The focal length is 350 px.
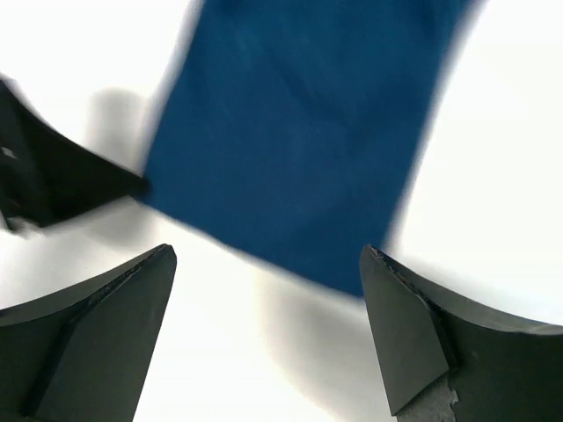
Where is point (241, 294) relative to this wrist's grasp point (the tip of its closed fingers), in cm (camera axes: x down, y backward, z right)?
(4.2, -10.9, -2.4)

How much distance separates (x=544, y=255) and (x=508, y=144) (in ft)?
0.21

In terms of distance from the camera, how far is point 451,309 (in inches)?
3.22

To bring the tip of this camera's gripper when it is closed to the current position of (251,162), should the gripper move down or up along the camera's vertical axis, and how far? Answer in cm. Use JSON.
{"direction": "up", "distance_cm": 5.6}

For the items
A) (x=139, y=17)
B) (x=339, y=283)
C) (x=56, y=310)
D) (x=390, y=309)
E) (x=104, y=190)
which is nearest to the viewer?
(x=56, y=310)

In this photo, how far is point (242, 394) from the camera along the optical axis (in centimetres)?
25.8

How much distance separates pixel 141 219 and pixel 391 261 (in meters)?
0.24

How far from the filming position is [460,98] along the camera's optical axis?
0.650ft

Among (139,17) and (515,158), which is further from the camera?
(139,17)

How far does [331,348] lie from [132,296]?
160mm

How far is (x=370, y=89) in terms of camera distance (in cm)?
21.5

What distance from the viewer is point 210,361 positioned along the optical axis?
0.27 metres

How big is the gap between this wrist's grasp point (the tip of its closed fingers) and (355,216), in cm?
9.1

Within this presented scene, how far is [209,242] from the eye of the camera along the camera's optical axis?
270 mm

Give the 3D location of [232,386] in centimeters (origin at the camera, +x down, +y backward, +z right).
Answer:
(13.0, -26.2, -3.8)

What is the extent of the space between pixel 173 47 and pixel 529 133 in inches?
10.34

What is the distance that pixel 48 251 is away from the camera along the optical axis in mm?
351

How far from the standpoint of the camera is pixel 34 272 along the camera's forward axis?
36.0 cm

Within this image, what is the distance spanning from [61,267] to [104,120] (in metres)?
0.15

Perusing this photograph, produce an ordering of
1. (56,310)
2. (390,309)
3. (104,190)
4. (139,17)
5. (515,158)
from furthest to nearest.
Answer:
(139,17)
(104,190)
(515,158)
(390,309)
(56,310)

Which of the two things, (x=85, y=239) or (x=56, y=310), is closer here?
(x=56, y=310)

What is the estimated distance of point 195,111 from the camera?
10.71 inches

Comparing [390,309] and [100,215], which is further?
[100,215]

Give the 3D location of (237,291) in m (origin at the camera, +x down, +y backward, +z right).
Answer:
(0.057, -0.260, -0.034)

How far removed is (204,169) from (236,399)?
0.18 metres

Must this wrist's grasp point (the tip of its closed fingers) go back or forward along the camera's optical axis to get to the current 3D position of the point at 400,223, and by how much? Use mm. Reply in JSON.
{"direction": "forward", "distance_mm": 62}

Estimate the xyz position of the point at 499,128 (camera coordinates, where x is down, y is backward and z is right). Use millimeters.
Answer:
(-49, -190, 121)
